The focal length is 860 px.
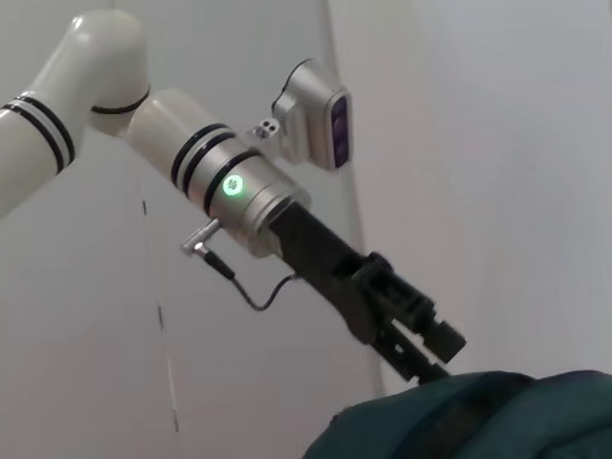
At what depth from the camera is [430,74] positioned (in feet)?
3.681

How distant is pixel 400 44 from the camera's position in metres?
1.196

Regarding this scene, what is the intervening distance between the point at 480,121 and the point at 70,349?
894 millimetres

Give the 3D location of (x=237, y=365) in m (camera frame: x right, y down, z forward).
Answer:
(-0.122, 0.243, 1.536)

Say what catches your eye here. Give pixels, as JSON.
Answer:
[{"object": "fabric", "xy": [568, 434]}]

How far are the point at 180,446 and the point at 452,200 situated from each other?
738 mm

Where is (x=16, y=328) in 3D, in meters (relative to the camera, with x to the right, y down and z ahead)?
(-0.518, 0.178, 1.546)

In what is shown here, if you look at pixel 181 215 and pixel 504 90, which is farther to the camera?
pixel 181 215

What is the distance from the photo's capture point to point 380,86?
129.6 cm

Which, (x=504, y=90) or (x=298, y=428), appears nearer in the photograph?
(x=504, y=90)

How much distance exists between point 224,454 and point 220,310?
26.2cm

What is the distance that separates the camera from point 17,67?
1.507m

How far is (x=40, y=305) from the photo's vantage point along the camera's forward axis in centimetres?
154.1

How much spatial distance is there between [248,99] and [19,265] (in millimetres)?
505

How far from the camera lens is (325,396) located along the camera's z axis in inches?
60.15

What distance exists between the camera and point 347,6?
4.513ft

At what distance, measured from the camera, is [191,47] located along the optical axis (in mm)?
1500
